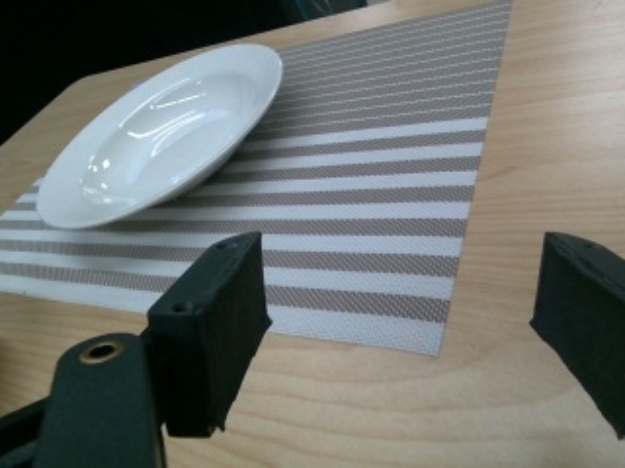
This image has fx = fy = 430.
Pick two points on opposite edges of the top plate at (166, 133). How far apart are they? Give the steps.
True span ≈ 20.0 cm
Edges: (43, 217), (281, 59)
Span in pixels = √((281 − 43)² + (217 − 59)²) = 286 px
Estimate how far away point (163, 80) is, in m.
0.390
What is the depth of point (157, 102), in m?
0.384
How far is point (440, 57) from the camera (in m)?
0.312
